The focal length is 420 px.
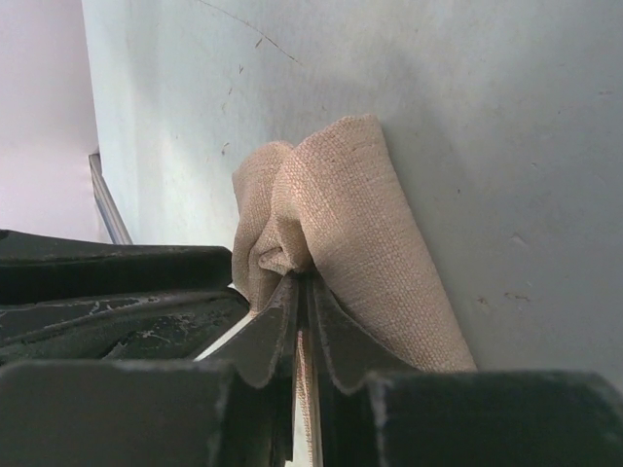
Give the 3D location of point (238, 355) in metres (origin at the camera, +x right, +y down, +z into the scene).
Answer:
(-0.014, 0.023, 0.078)

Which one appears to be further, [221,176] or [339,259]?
[221,176]

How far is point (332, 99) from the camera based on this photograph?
0.432 ft

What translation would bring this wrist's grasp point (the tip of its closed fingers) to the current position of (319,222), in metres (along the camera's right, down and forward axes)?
(0.005, -0.020, -0.038)

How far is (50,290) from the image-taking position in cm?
13.6

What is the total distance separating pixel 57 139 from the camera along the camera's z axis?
57.6 centimetres

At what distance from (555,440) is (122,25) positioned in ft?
1.23

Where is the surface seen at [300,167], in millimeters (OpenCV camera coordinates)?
(-3, -17, 111)

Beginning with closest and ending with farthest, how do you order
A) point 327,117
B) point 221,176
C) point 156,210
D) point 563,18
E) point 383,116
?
1. point 563,18
2. point 383,116
3. point 327,117
4. point 221,176
5. point 156,210

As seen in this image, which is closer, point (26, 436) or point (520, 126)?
point (26, 436)

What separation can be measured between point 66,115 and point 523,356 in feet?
2.07

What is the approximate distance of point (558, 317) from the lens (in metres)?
0.09

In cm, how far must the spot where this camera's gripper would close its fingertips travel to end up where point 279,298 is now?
3.2

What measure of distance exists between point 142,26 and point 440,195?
0.26m

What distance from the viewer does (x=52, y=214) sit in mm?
649

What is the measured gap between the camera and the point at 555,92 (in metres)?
0.08

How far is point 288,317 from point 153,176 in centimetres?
27.3

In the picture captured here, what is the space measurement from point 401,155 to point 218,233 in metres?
0.15

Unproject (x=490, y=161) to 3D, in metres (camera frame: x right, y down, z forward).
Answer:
(0.039, -0.016, 0.092)

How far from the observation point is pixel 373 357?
79 millimetres

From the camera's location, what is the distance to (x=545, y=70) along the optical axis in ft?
0.26

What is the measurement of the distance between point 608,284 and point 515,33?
0.05m

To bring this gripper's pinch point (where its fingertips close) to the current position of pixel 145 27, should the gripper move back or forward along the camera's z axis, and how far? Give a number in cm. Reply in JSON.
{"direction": "forward", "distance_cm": 12.2}

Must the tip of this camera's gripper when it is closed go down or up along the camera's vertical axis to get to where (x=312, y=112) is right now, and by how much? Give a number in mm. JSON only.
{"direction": "up", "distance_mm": 58}

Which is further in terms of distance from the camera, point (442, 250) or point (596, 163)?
point (442, 250)

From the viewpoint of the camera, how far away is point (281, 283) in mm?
132

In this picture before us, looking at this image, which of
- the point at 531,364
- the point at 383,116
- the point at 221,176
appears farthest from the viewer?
the point at 221,176
